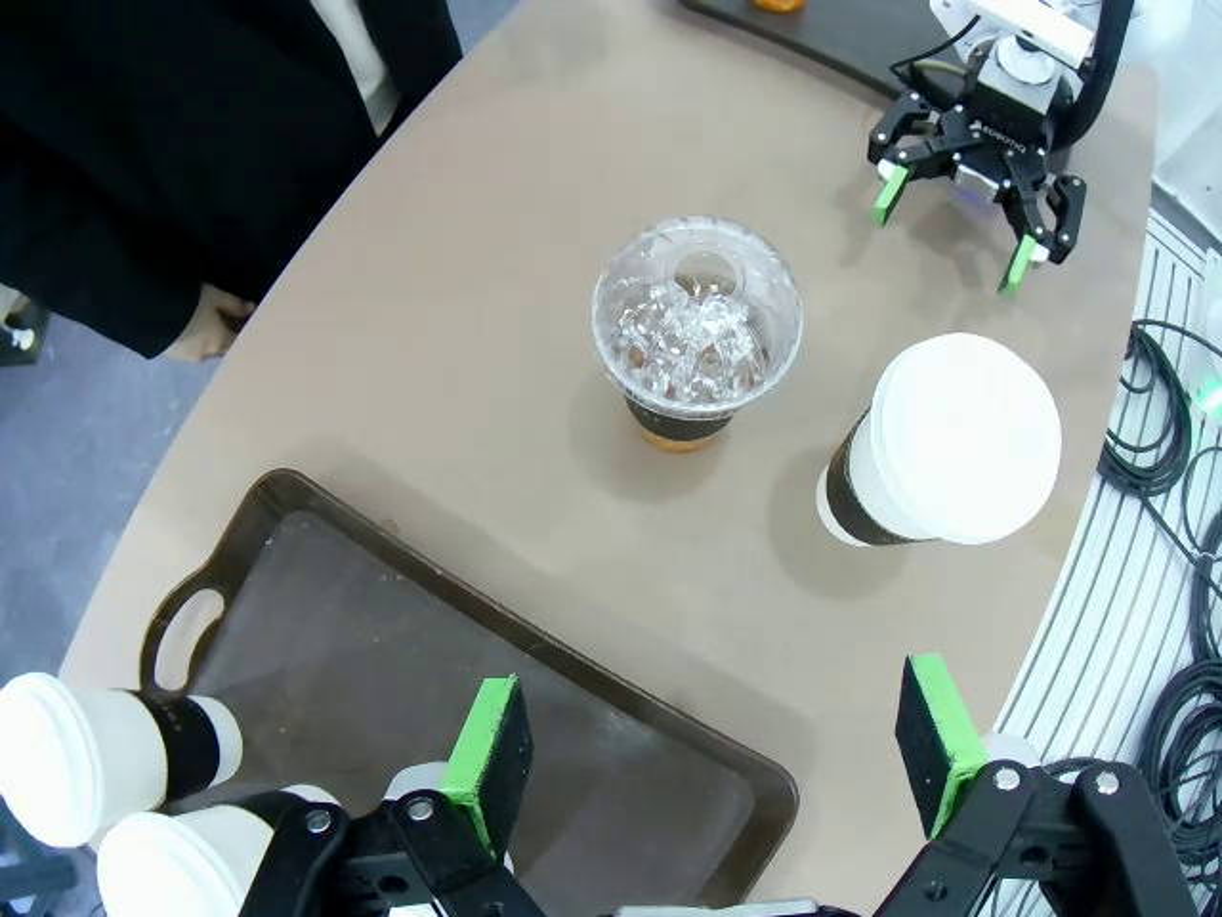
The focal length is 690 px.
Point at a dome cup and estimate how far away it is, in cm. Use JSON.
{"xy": [697, 335], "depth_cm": 26.7}
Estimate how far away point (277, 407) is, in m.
0.447
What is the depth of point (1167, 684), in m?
0.509
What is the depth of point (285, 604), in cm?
41.7
